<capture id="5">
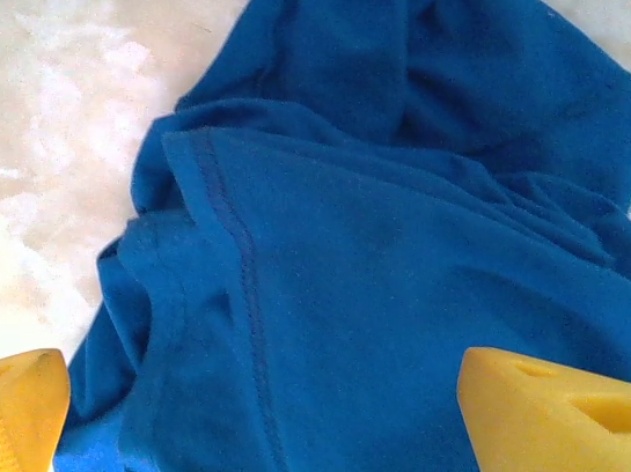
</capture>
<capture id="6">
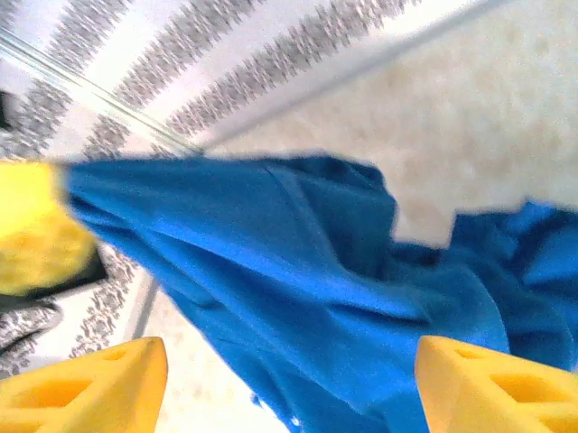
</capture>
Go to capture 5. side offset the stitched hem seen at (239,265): left: 0.8 cm
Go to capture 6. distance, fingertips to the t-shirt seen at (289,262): 4.1 cm
